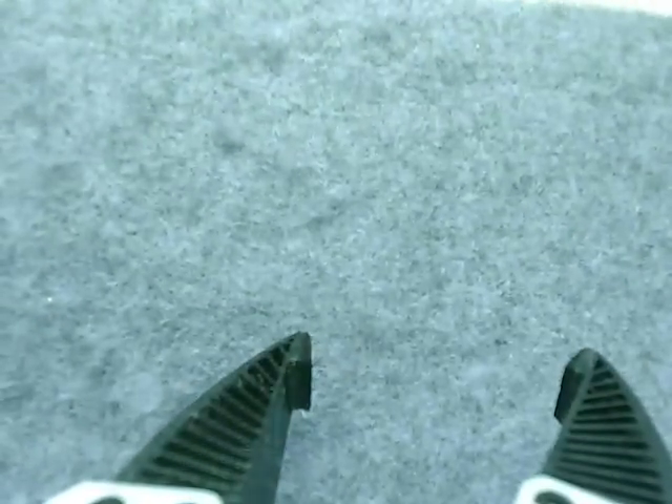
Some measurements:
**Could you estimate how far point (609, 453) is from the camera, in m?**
That's 0.082 m.

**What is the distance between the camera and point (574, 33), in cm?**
17.9 cm, roughly.

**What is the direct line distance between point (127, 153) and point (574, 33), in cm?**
My estimate is 16.6 cm.

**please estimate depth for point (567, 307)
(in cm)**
Roughly 15.6 cm from the viewpoint.

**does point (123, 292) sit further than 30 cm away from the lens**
No

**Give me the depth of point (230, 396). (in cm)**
Roughly 9.9 cm from the viewpoint.

